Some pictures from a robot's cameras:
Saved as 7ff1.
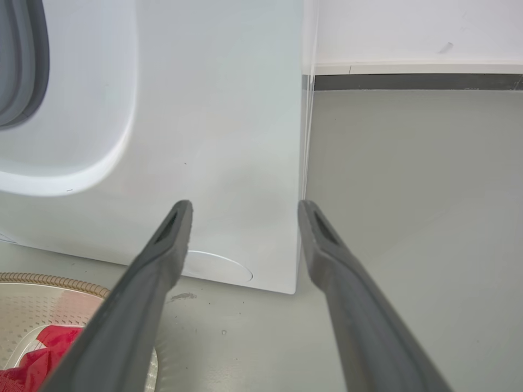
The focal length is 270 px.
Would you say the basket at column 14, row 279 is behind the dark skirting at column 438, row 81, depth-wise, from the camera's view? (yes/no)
no

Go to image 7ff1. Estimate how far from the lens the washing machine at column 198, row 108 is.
about 157 mm

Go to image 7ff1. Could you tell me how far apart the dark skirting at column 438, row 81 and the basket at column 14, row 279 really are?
about 933 mm

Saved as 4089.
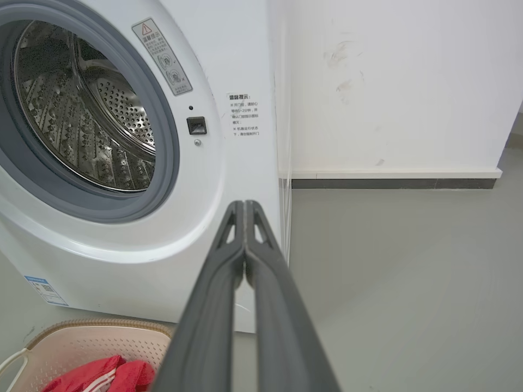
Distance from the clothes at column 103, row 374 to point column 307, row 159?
about 823 mm

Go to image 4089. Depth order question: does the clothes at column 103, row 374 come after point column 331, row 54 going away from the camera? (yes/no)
no

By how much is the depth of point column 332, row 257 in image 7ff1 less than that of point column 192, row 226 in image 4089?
342 mm

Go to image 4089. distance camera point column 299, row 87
about 833 mm

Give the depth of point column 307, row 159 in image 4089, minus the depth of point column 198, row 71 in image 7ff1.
837 mm

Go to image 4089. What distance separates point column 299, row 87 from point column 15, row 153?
about 730 mm

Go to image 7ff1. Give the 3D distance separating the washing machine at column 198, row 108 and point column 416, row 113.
about 657 mm

